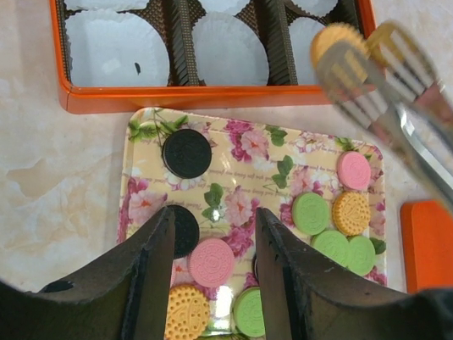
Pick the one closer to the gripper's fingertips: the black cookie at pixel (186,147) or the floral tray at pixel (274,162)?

the black cookie

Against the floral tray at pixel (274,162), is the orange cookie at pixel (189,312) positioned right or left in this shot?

left

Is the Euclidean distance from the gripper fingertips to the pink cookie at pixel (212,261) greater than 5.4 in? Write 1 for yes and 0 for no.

1

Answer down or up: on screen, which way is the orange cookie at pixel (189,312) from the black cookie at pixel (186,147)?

down

